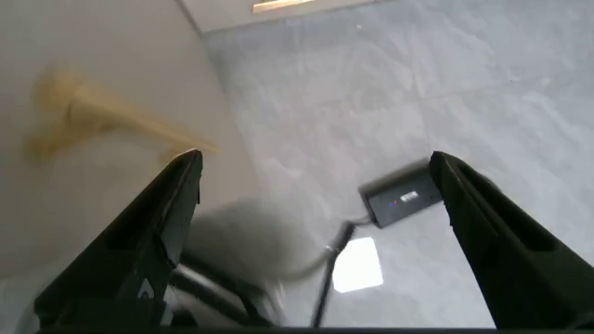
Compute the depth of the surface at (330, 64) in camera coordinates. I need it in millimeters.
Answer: The depth is 794 mm.
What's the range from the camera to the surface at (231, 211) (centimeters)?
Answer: Estimated at 79 cm.
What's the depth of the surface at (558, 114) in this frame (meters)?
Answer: It's about 0.81 m away.
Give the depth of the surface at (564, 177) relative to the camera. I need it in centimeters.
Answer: Depth: 82 cm.
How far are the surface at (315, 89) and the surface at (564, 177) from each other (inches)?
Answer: Around 28 in.
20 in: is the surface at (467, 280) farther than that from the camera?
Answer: Yes
